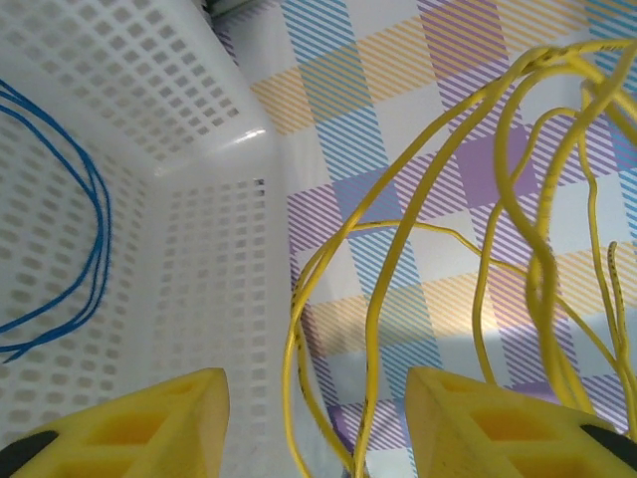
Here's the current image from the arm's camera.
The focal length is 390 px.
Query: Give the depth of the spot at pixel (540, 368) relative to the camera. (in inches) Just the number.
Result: 21.3
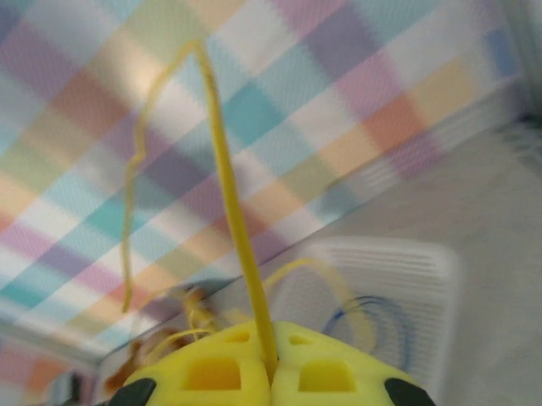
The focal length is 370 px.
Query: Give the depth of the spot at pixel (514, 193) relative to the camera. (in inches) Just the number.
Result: 21.7
